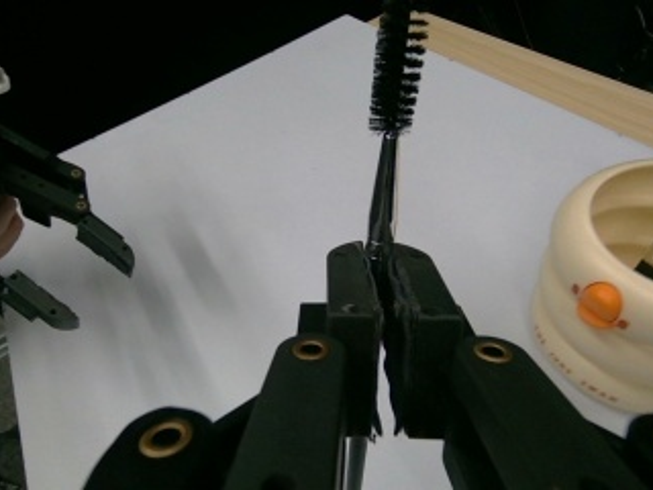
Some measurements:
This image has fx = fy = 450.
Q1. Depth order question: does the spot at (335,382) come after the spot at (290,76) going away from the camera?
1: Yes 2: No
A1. 2

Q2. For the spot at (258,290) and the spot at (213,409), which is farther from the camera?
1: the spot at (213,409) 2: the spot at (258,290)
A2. 2

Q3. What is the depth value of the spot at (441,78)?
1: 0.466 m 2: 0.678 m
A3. 1

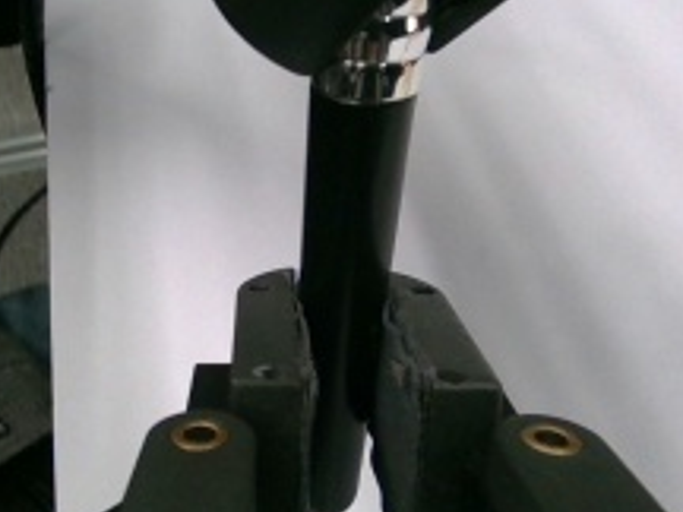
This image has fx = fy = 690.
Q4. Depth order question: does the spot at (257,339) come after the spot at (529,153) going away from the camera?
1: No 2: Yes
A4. 1

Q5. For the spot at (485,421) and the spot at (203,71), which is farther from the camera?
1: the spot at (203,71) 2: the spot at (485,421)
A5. 1

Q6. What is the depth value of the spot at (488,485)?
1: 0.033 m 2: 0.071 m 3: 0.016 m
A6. 2

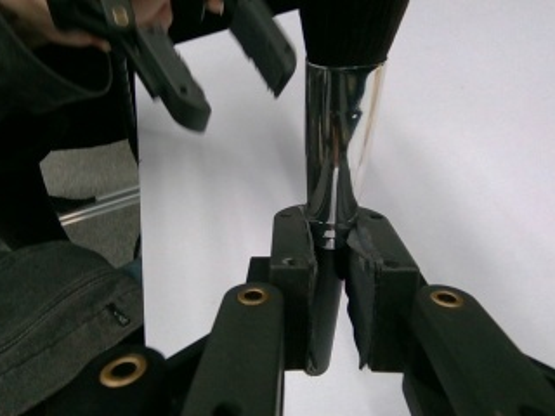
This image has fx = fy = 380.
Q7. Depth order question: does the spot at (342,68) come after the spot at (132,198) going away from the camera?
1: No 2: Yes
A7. 1

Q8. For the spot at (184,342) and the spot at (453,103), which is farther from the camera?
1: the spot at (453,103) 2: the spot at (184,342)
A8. 1

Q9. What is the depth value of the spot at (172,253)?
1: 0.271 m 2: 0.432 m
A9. 1

